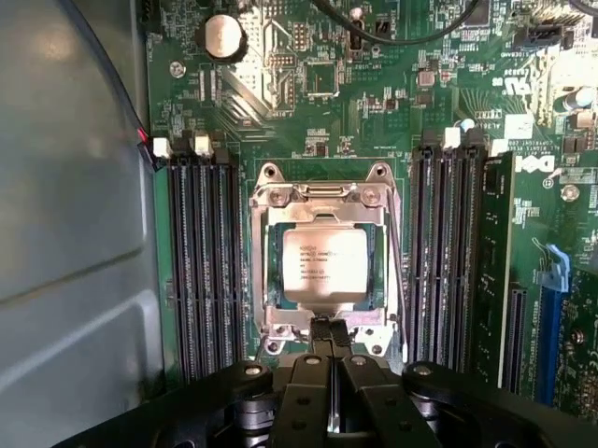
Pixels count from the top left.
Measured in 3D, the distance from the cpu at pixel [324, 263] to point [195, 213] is 7.2cm.
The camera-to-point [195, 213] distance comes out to 19.2cm.
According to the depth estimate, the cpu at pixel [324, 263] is 18.7cm from the camera.
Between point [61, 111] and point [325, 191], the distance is 11.5cm.
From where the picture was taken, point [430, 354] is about 19.5cm away.
